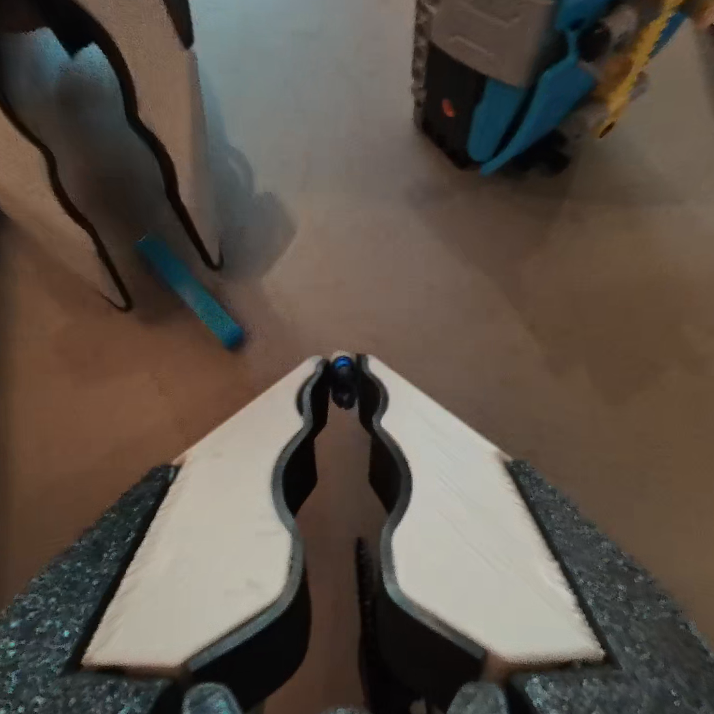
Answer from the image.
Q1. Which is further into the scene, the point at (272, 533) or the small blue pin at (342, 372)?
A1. small blue pin at (342, 372)

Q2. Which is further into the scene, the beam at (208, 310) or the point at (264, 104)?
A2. point at (264, 104)

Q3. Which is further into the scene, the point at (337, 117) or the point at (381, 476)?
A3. point at (337, 117)

